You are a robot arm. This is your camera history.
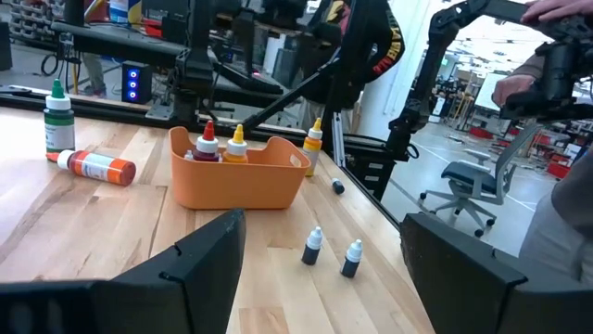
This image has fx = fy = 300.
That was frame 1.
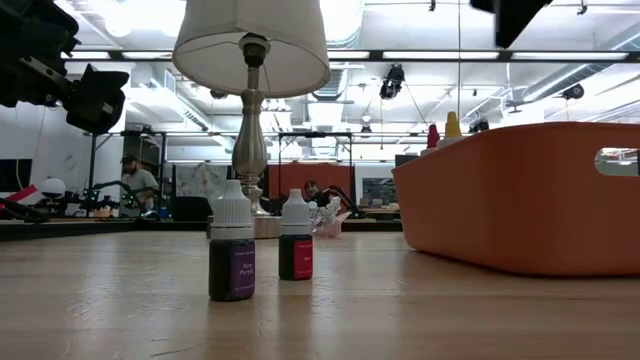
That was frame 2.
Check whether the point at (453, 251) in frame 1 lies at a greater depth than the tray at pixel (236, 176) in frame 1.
No.
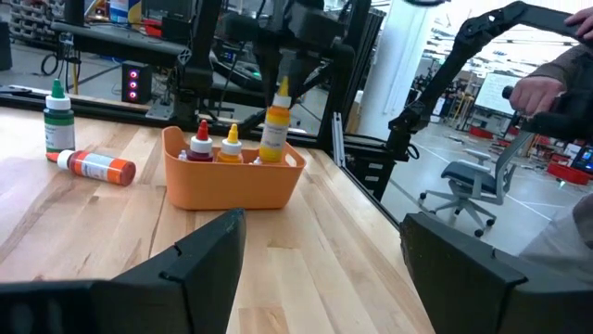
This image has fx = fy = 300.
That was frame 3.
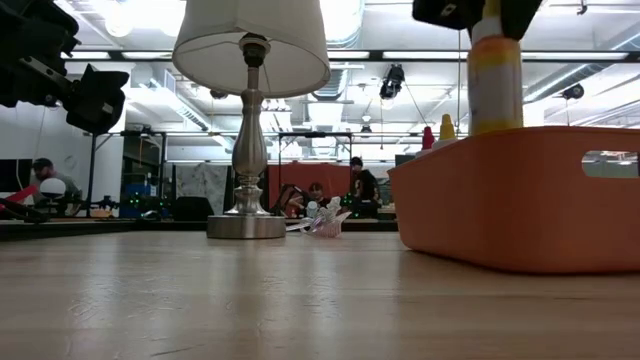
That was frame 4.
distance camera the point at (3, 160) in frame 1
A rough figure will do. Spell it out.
Forty-three centimetres.
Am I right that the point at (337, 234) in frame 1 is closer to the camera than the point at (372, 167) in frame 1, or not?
Yes.
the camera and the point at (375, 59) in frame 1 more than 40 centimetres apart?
Yes.
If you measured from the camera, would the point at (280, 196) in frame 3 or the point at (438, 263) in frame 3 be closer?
The point at (438, 263) in frame 3.
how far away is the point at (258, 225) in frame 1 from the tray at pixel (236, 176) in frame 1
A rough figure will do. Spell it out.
Eight centimetres.
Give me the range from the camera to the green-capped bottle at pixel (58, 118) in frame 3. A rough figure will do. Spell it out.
Forty-four centimetres.
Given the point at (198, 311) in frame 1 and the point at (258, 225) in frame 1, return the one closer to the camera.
The point at (198, 311) in frame 1.
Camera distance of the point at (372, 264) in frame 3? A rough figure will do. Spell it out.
Forty-one centimetres.
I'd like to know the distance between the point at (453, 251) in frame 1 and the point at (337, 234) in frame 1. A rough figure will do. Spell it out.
Thirty-nine centimetres.
